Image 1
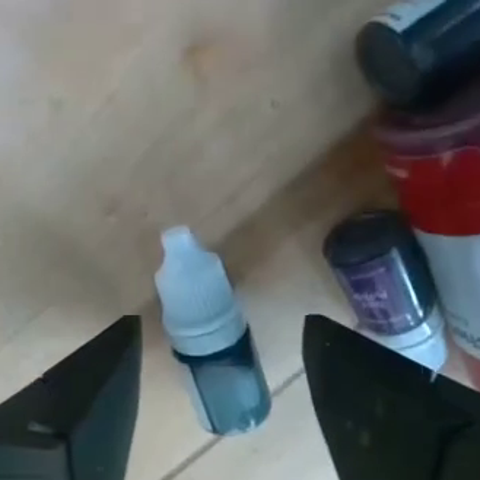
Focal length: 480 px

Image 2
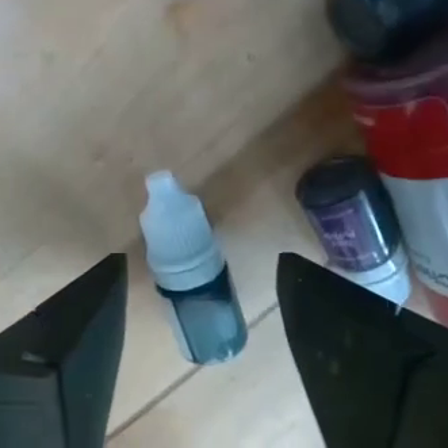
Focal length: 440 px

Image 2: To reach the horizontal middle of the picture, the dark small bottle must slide left.
